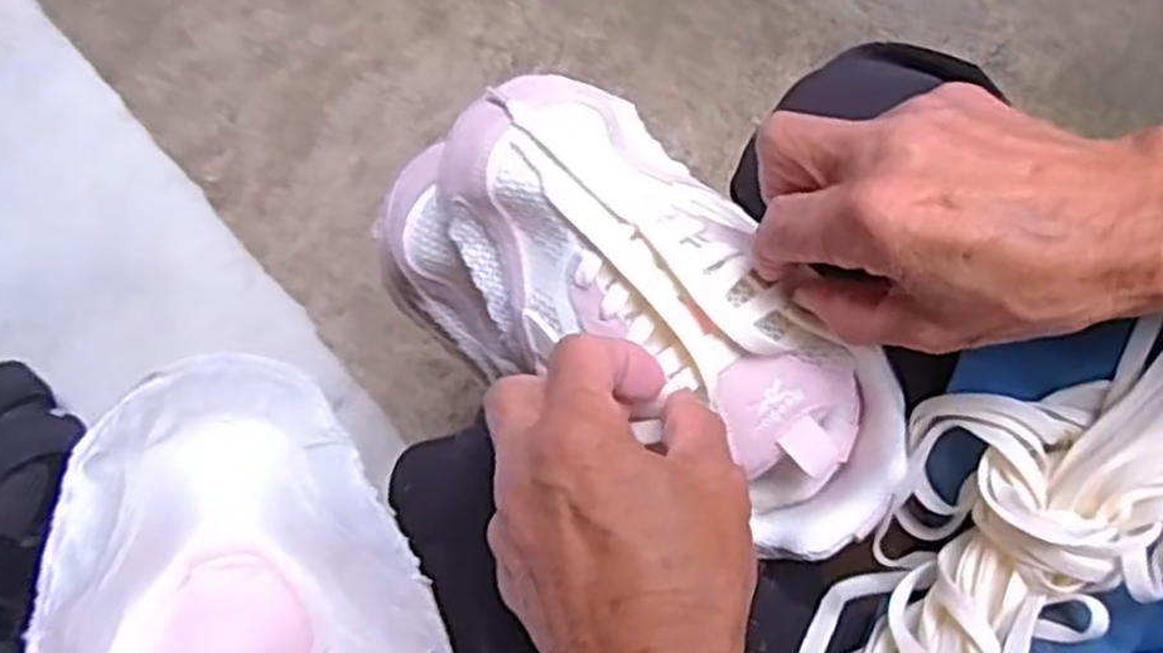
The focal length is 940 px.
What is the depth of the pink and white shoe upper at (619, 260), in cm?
38.8
